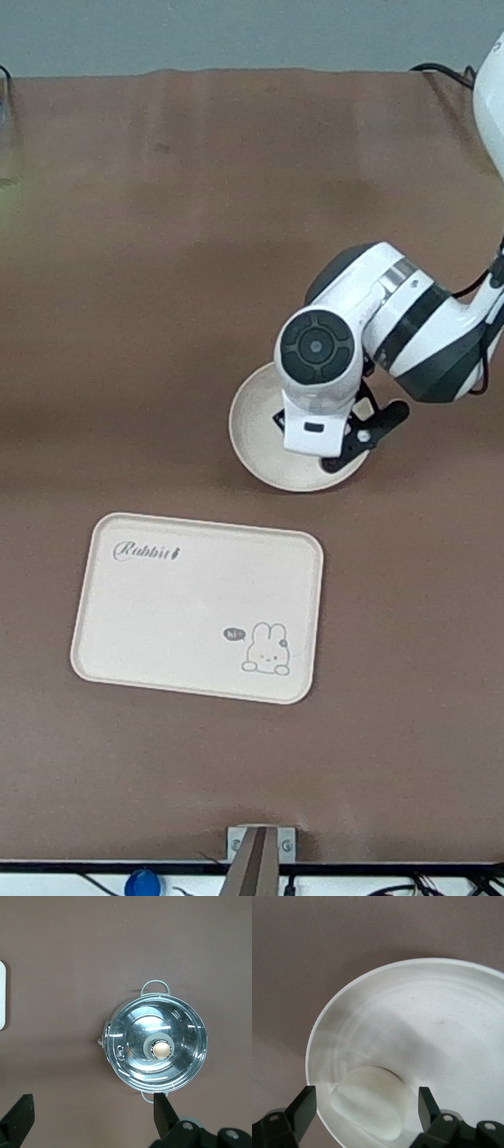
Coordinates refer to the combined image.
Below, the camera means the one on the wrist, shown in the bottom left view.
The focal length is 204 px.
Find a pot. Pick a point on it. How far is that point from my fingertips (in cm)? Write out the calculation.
Where the fingertips would meet: pixel (93, 1096), depth: about 16.4 cm
Pot: pixel (158, 1048), depth: about 44.6 cm
Forward = object depth - fingertip depth = 44.6 - 16.4 = 28.2 cm
Right of the fingertips: about 12.4 cm
Down from the fingertips: about -0.3 cm
Distance = sqrt(forward^2 + right^2 + down^2) = sqrt(28.2^2 + 12.4^2 + (-0.3)^2) = 30.8 cm
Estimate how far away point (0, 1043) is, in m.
0.637
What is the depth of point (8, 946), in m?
0.611
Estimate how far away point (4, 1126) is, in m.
0.113
